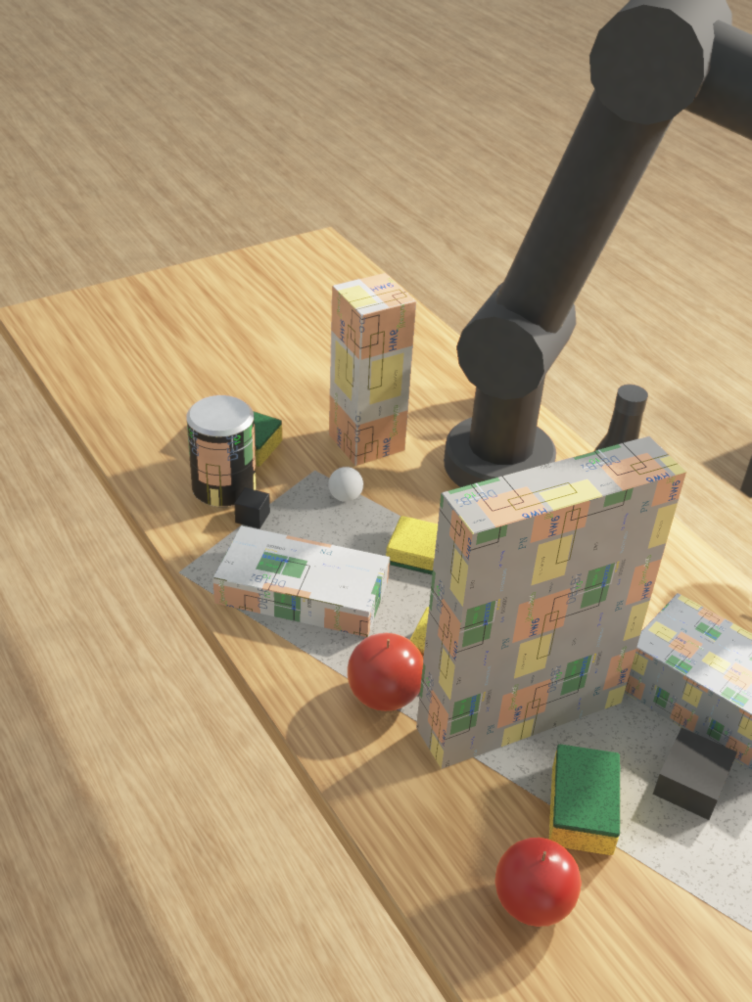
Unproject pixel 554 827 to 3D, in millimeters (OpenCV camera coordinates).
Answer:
(152, 278, 983)

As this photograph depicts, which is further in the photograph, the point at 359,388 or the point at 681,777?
the point at 359,388

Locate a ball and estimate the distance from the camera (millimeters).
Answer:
[346,484], 1311 millimeters

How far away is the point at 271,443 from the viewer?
4.560 ft

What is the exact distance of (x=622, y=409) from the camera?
1127mm

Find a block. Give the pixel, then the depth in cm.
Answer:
[694,773], 103.0 cm

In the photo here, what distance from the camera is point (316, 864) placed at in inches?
71.36

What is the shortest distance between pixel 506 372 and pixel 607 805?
476mm

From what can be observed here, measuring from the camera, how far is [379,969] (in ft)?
5.535

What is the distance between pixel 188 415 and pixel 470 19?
4150mm

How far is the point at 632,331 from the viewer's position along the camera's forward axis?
3052mm

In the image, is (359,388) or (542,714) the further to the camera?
(359,388)

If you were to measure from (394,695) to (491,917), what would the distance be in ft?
0.708

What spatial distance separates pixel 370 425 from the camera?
136.0cm

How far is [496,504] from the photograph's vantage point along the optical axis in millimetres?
895

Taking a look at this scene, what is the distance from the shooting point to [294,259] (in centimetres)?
176.3

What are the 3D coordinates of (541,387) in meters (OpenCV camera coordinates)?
(0.186, -0.128, 1.298)

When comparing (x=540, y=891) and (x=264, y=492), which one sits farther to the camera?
(x=264, y=492)

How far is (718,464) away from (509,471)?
1.438m
